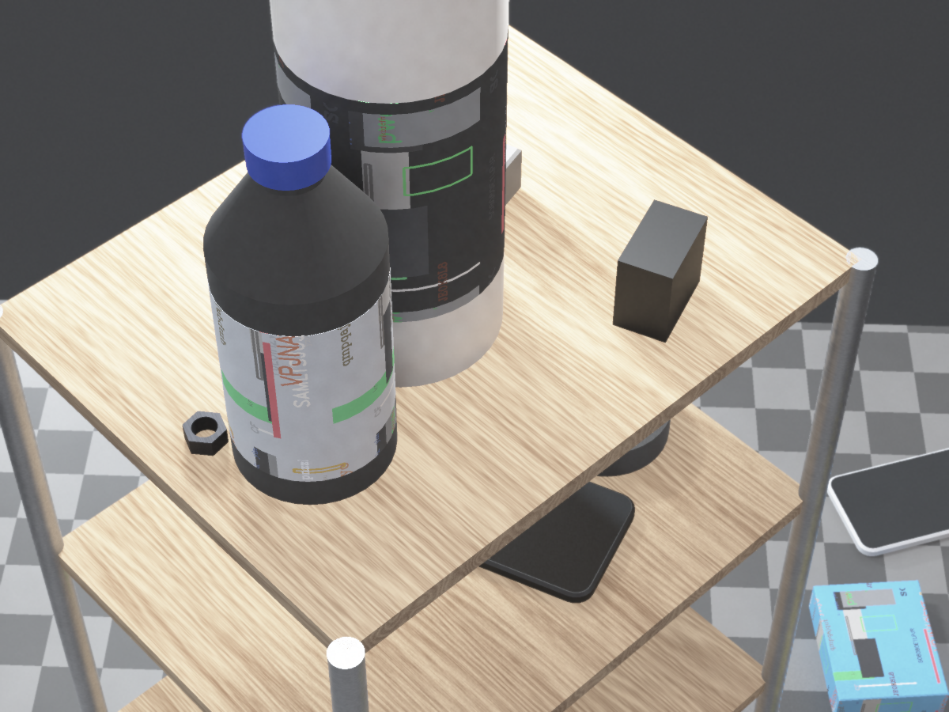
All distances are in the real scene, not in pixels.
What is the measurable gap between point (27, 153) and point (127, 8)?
0.357 meters

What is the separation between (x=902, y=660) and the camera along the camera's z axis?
4.264 ft

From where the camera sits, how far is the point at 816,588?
1.339 m

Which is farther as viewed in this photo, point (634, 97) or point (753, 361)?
point (634, 97)

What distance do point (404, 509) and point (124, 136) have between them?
7.176 feet

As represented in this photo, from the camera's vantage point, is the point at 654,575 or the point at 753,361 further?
the point at 753,361

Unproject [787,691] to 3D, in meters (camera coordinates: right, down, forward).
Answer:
(0.212, 0.227, 1.314)

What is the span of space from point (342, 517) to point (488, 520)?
58mm

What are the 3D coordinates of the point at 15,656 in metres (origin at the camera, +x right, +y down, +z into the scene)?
(-0.316, 0.206, 1.331)

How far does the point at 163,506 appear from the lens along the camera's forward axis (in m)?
0.980

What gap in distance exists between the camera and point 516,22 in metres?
3.044

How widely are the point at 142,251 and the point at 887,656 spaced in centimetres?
66.0

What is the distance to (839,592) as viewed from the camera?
1.336m

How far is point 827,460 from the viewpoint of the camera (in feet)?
3.135

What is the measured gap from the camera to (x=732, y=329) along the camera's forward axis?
0.832 metres

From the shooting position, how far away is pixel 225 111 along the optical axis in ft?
9.519

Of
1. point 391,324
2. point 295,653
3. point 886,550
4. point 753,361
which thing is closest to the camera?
point 391,324
